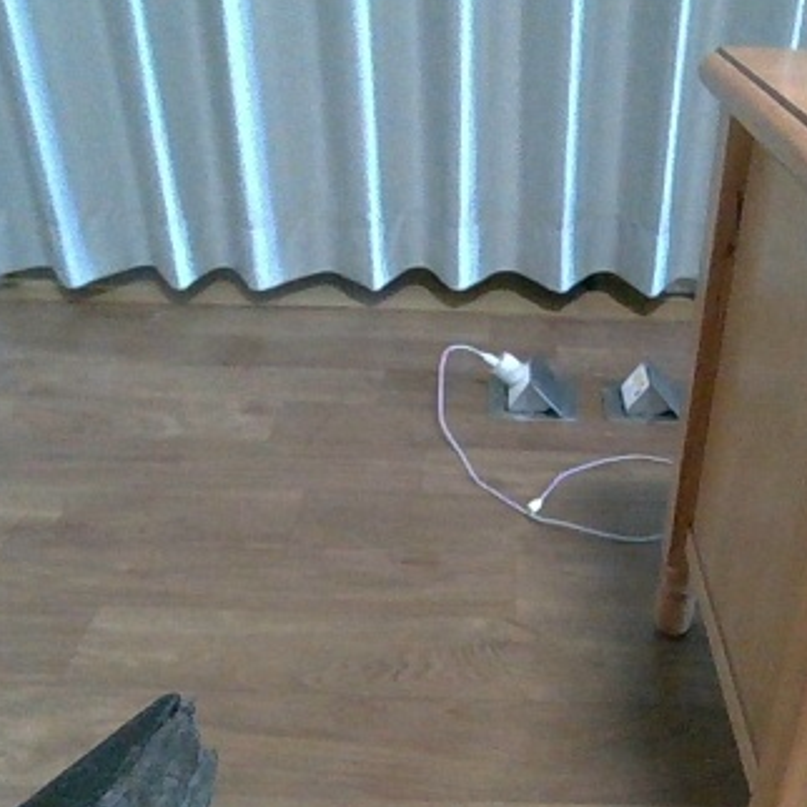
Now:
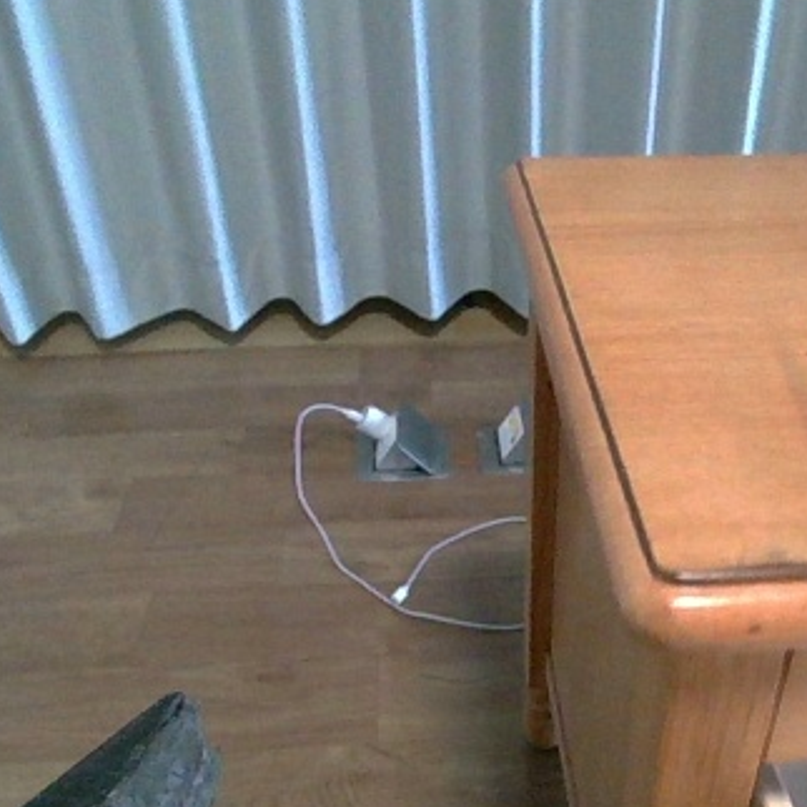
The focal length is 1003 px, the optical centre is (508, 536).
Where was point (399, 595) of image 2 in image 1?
[534, 506]
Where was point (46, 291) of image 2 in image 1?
[209, 245]
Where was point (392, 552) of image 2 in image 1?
[524, 474]
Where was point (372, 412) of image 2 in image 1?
[507, 358]
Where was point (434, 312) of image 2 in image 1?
[563, 284]
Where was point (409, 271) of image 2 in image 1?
[543, 246]
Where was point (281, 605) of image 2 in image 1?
[424, 508]
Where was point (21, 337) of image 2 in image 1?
[182, 283]
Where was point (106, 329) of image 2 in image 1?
[259, 281]
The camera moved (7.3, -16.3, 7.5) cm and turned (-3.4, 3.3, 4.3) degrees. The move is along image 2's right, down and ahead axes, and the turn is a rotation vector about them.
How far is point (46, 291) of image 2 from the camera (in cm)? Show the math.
Same point in image 1: (209, 245)
Lens distortion: small
Without the rotation = (209, 245) rotated by (3.4, -3.3, -4.3) degrees = (114, 199)
Disparity in y = 199 - 291 = -92 px
Pixels from centre = 199 - 536 = -337 px
Depth = (focal length * move down - pixels from centre * move ahead) / disparity = (1003 * (-16.3) - (-337) * 7.5) / (-92) = (-16348.9 - (-2527.5)) / (-92) = -13821.4 / (-92) = 150.2 cm
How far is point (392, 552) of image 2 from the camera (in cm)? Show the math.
Same point in image 1: (524, 474)
Lens distortion: small
Without the rotation = (524, 474) rotated by (3.4, -3.3, -4.3) degrees = (459, 415)
Disparity in y = 415 - 552 = -137 px
Pixels from centre = 415 - 536 = -121 px
Depth = (focal length * move down - pixels from centre * move ahead) / disparity = (1003 * (-16.3) - (-121) * 7.5) / (-137) = (-16348.9 - (-907.5)) / (-137) = -15441.4 / (-137) = 112.7 cm
